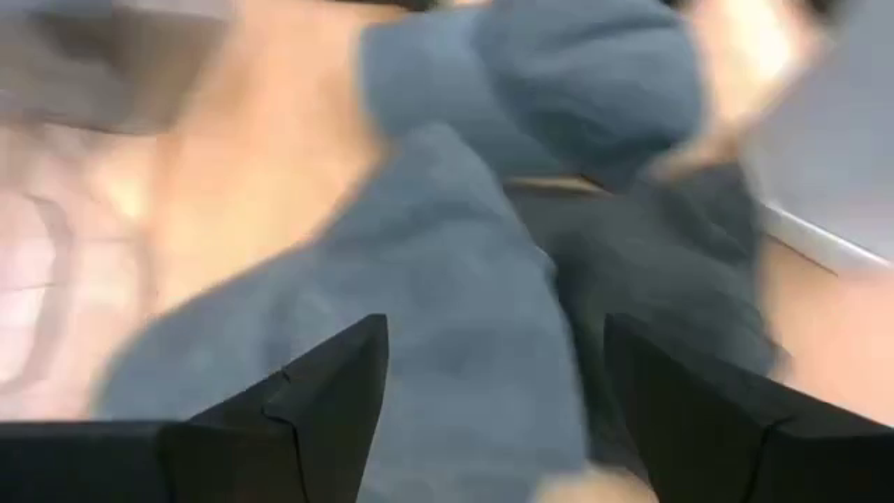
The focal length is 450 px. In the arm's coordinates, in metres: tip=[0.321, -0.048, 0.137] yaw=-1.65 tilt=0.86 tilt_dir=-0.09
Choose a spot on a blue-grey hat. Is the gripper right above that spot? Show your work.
Blue-grey hat: at (447, 292)
Going straight down, the gripper lands at: (474, 397)
Gap right in the image ≈ -0.011 m
Gap up in the image ≈ 0.041 m
Image right, in the arm's axes = (cos(yaw), sin(yaw)) = (cos(-1.65), sin(-1.65)) = (-0.079, -0.997)
Image up, in the arm's axes = (-sin(yaw), cos(yaw)) = (0.997, -0.079)
Move = gap right × image right + gap up × image up = -0.011 × (-0.079, -0.997) + 0.041 × (0.997, -0.079) = (0.042, 0.008) m
Goal = tip + move = (0.321, -0.048) + (0.042, 0.008) = (0.363, -0.040) m
Distance to move = √(0.042² + 0.008²) = 0.043 m
Lined up (within 0.02 m)? 0.043 ≥ 0.02, so no
